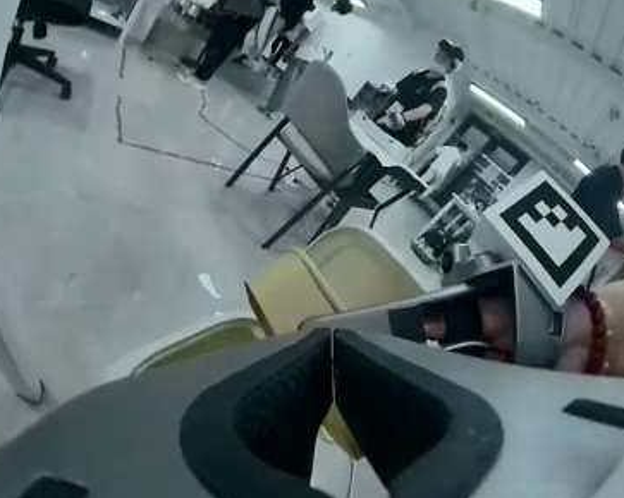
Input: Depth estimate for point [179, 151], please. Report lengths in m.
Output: Approximately 1.268 metres.
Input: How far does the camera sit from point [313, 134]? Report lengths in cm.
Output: The depth is 94.2 centimetres.
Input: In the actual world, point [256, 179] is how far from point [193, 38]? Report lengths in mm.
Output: Close to 2399 millimetres.
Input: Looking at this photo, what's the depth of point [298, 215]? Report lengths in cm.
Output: I'd estimate 114.8 centimetres.
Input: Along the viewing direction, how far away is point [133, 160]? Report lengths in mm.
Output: The camera is 991 millimetres from point [133, 160].
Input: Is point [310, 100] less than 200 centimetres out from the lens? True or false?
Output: true
